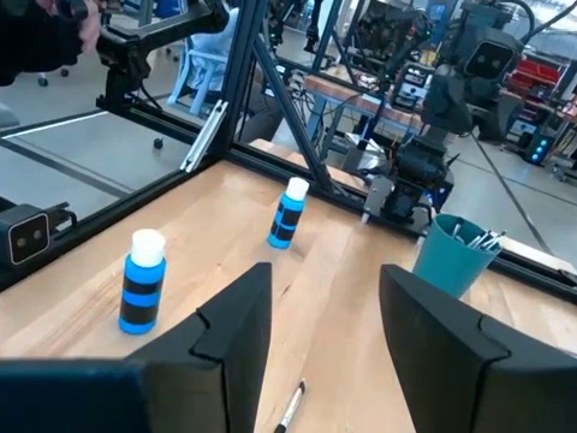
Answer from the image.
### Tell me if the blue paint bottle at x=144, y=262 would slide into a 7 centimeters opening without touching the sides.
yes

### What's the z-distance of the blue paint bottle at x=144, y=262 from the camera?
0.325 meters

